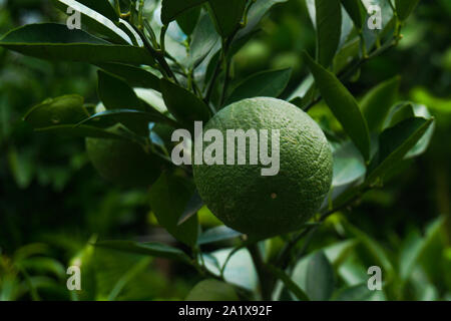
the large unripe green orange @ [268, 192] width estimate ... 0.07 m
the green leaf @ [342, 105] camera distance ... 0.43 m
the large unripe green orange @ [268, 192] / the green leaf @ [342, 105] distance ... 0.09 m
